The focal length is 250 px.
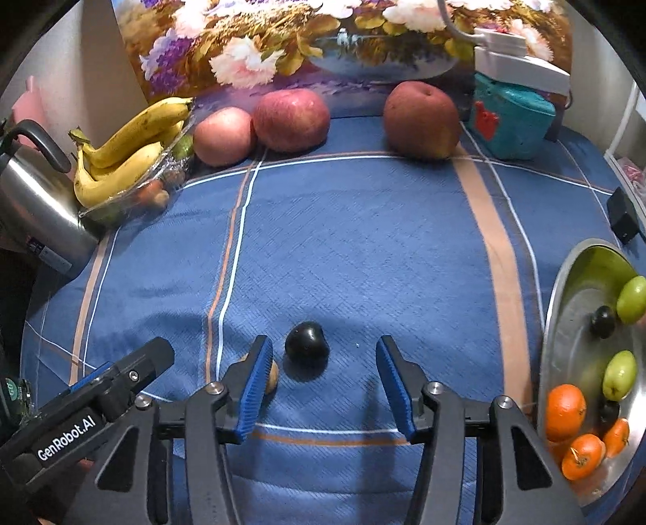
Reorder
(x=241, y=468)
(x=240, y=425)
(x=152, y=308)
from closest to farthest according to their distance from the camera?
1. (x=240, y=425)
2. (x=241, y=468)
3. (x=152, y=308)

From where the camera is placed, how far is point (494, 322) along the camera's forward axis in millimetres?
134

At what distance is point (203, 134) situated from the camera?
20.6 centimetres

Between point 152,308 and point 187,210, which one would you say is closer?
point 152,308

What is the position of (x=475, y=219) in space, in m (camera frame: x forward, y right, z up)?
(0.166, 0.122, 0.046)

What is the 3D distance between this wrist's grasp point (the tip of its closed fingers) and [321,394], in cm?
3.6

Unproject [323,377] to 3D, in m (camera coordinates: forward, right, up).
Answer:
(0.143, 0.001, -0.061)

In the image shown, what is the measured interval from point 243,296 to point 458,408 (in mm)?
153

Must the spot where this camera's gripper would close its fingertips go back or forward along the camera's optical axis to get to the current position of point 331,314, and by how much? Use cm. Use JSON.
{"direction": "forward", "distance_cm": 2.7}

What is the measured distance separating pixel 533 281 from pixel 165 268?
313 mm

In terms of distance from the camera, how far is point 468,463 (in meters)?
0.102

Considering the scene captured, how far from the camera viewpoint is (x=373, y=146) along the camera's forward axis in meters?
0.220

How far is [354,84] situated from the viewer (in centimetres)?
21.7

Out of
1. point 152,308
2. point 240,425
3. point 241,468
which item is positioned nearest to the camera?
point 240,425

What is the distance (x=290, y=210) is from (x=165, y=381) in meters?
0.175

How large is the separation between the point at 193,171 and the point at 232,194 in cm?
8.7

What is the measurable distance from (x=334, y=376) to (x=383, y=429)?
0.149ft

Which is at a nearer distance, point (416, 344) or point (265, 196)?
point (416, 344)

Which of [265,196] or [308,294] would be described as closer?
[308,294]

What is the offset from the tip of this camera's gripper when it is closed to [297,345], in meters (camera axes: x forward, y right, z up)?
(0.007, -0.015, -0.002)

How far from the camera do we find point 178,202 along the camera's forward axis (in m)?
0.234

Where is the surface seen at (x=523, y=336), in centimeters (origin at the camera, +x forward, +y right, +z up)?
(12.6, 13.9, -4.0)

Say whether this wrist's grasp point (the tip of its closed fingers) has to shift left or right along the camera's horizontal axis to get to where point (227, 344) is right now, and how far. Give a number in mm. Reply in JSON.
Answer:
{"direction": "left", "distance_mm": 68}

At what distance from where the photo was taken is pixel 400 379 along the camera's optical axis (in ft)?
0.271

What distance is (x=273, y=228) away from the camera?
0.193 meters

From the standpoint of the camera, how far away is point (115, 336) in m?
0.178

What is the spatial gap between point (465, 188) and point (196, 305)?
246mm
